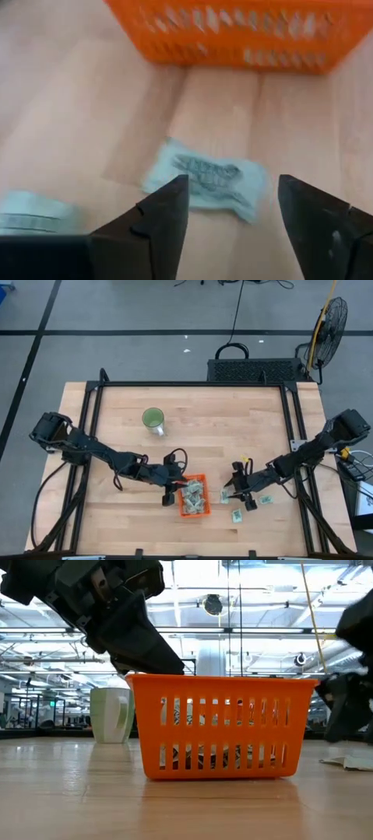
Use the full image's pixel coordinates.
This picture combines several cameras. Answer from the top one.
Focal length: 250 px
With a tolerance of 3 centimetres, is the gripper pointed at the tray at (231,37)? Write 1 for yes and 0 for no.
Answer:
0
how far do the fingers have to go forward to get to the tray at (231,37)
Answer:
~5.8 centimetres
